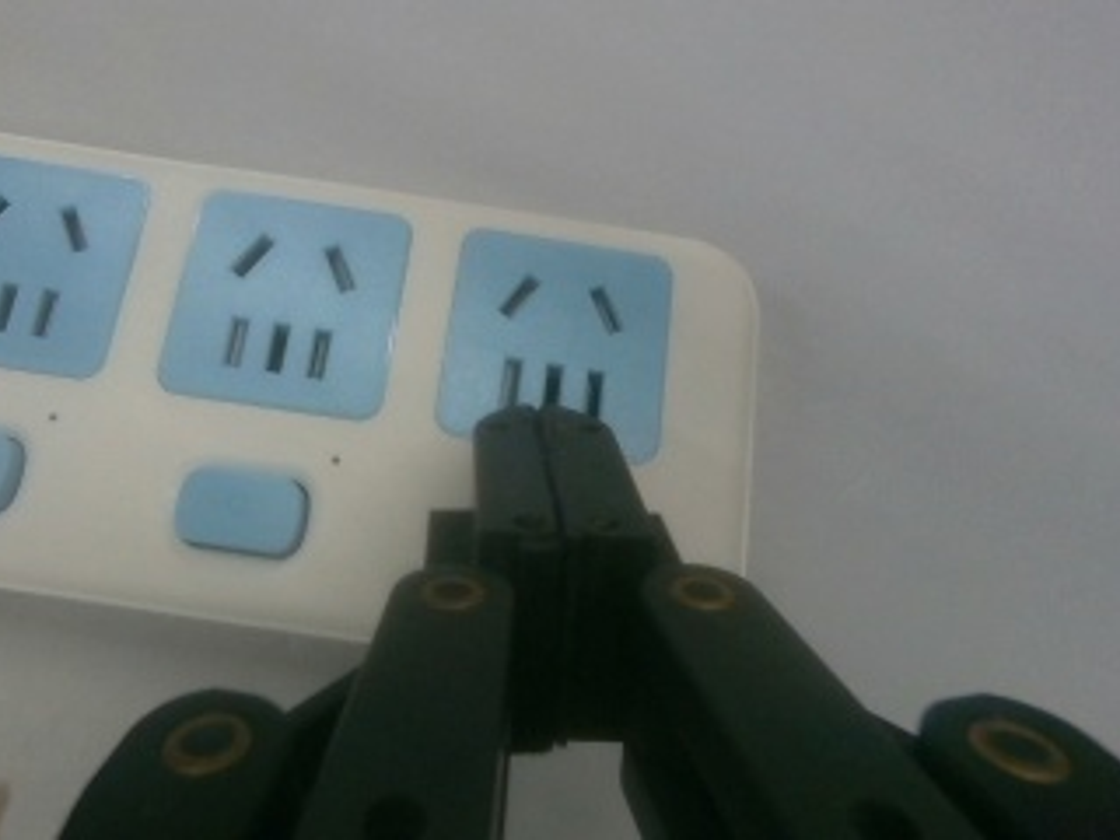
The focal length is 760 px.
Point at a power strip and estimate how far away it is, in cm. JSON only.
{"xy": [117, 376], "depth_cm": 11.2}
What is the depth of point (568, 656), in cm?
8.0
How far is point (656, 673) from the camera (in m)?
0.07
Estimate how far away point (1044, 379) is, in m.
0.15
